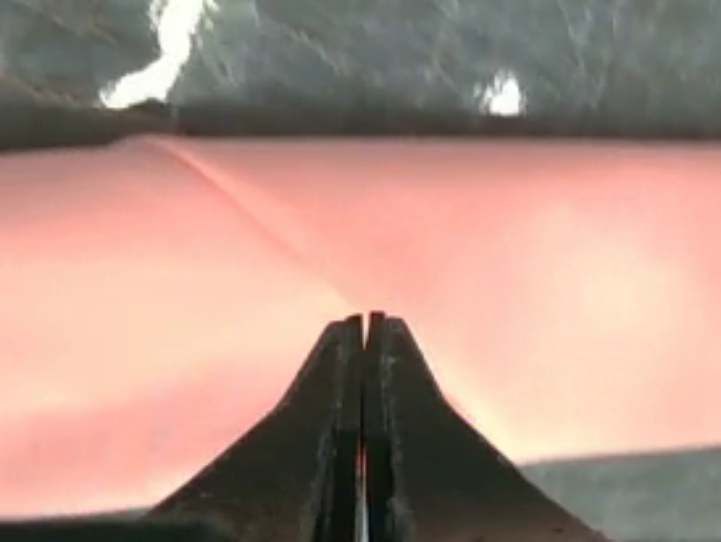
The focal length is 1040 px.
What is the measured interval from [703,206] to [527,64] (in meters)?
0.06

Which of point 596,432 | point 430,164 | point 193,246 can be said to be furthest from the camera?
point 596,432

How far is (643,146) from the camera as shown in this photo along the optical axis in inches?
9.62

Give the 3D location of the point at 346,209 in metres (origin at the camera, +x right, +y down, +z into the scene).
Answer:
(-0.003, -0.013, 0.211)

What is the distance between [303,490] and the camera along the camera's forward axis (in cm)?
8.9

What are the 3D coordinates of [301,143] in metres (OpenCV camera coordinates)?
(-0.012, -0.026, 0.210)

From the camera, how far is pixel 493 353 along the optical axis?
235 mm

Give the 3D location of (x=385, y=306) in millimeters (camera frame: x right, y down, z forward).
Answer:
(5, 7, 220)

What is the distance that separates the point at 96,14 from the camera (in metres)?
0.19

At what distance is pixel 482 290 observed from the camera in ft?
0.75

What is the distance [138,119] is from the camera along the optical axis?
203mm

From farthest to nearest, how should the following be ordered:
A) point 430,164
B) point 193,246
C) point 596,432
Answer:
1. point 596,432
2. point 430,164
3. point 193,246

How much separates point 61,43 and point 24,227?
3.5 cm

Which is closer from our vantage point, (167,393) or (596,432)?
(167,393)

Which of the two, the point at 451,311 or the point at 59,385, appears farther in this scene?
the point at 451,311

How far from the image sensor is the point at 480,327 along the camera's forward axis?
0.23m

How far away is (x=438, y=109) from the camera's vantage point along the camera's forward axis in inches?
9.01

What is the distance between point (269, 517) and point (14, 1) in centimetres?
13.4

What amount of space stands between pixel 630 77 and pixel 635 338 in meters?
0.06

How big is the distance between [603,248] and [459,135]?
0.04 meters

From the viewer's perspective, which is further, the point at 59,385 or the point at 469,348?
the point at 469,348

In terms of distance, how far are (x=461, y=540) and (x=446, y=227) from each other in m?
0.15

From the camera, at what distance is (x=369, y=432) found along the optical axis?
10.5cm
